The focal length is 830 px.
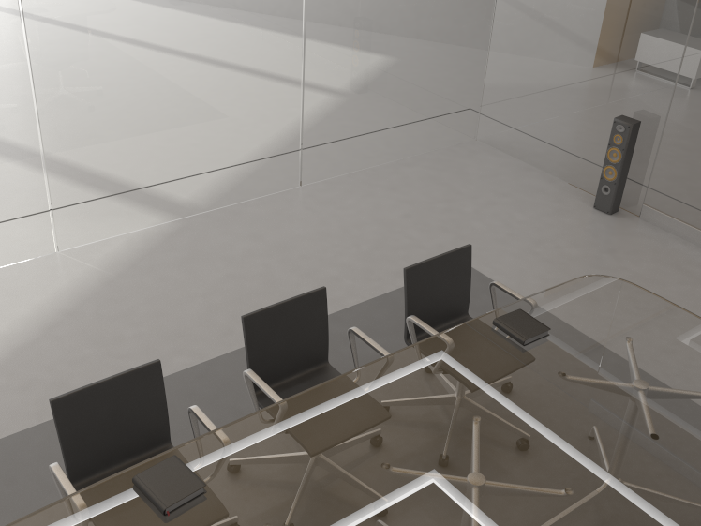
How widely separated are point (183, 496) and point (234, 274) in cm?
268

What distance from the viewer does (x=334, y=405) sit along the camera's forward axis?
3041 millimetres

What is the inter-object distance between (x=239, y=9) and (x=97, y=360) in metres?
2.42

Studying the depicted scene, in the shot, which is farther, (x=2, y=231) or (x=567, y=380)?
(x=2, y=231)

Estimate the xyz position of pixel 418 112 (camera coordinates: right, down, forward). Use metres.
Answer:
(0.55, -1.21, 6.73)

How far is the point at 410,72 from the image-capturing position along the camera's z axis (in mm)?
6486

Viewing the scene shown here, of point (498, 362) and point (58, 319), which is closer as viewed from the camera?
point (498, 362)

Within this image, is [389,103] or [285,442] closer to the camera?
[285,442]

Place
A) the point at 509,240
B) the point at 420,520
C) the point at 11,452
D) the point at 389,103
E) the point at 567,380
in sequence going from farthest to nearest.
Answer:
the point at 389,103
the point at 509,240
the point at 11,452
the point at 567,380
the point at 420,520

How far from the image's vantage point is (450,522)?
259cm

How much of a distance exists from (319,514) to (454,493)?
0.45 m

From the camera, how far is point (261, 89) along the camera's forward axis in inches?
224

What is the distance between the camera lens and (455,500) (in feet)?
8.78

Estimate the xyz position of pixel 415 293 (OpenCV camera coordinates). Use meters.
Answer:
(0.30, 0.14, 3.84)

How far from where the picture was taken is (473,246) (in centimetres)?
564

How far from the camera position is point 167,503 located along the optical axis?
2547 millimetres

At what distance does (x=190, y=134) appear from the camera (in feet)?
18.0

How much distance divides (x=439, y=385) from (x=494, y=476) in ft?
1.61

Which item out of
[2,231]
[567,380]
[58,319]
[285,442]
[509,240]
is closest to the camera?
[285,442]

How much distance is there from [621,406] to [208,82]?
3.45 meters

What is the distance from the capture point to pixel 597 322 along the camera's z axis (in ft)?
11.9

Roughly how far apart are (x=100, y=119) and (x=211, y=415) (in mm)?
2101

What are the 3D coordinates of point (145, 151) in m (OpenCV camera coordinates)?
(-1.32, -0.72, 5.35)
